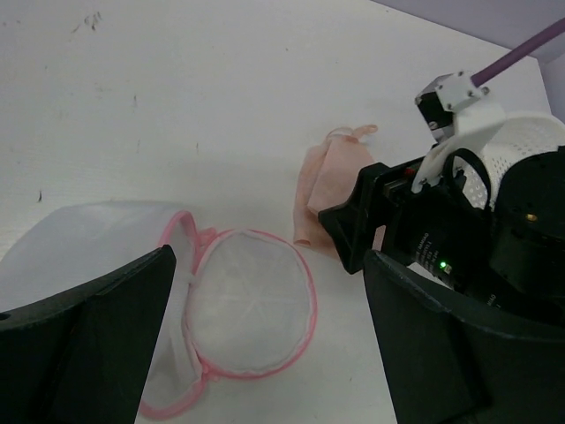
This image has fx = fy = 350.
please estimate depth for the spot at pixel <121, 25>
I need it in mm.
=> approximately 407 mm
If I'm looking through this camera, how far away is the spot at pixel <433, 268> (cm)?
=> approximately 24.9 cm
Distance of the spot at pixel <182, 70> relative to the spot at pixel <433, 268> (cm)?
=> approximately 36.2 cm
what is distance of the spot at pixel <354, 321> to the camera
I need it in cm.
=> approximately 42.8 cm
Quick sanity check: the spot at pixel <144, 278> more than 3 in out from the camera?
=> yes
